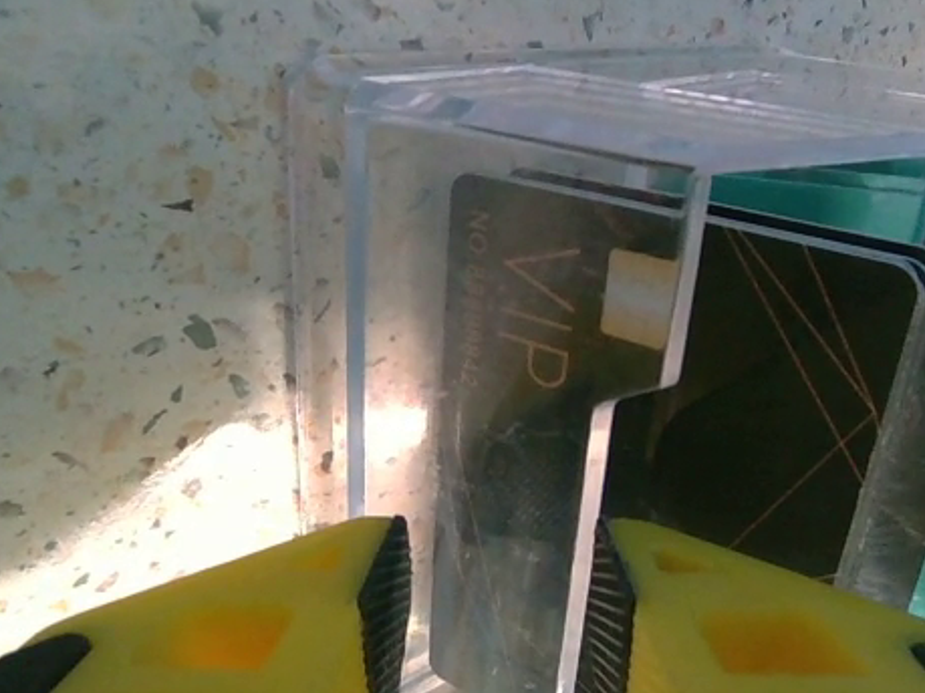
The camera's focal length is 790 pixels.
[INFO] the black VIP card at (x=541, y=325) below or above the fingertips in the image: above
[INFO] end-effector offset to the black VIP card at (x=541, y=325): right 0.5 cm, up 2.2 cm and forward 1.7 cm
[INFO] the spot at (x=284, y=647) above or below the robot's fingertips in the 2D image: below
